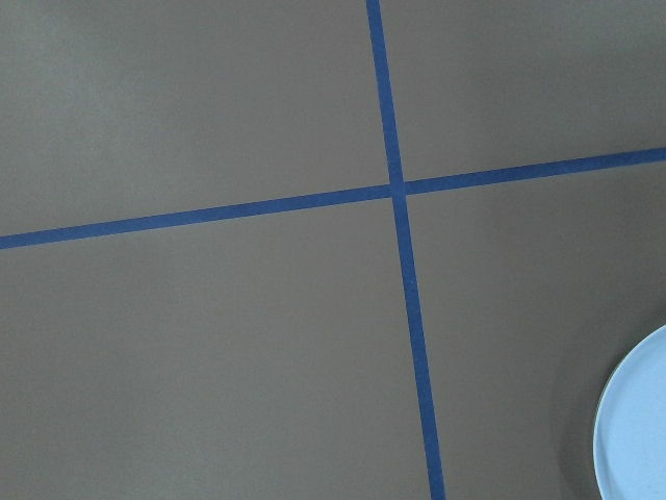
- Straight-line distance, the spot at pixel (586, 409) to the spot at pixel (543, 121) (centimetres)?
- ~20 cm.
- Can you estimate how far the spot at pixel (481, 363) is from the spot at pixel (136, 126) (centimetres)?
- ~31 cm.
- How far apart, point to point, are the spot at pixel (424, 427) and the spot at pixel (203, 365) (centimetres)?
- ~16 cm.
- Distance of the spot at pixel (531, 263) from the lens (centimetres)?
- ~34 cm.
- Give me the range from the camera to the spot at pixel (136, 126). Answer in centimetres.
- ~37 cm.
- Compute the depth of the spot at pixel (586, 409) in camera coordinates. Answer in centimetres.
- ~33 cm.
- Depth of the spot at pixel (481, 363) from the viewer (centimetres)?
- ~34 cm.
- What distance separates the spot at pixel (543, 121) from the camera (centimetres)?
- ~35 cm.
